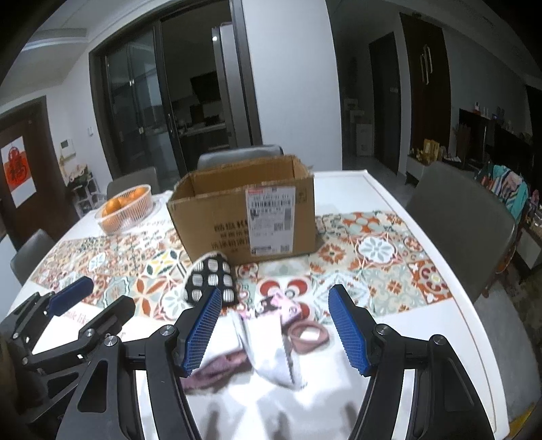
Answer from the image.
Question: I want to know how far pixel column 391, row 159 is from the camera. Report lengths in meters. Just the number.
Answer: 2.575

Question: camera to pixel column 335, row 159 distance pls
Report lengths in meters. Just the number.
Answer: 1.459

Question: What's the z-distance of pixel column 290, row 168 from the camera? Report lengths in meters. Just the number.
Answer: 0.422

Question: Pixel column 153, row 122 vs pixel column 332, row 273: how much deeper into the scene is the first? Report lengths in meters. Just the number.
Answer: 1.070

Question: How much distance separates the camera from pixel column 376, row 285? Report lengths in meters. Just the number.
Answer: 0.300

